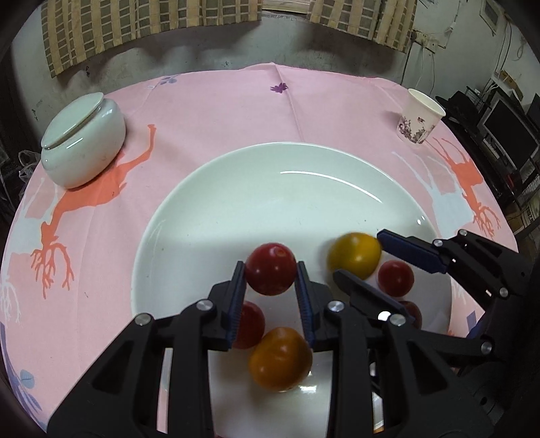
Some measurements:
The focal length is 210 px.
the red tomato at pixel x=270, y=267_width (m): 0.027
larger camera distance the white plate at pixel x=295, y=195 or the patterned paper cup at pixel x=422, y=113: patterned paper cup
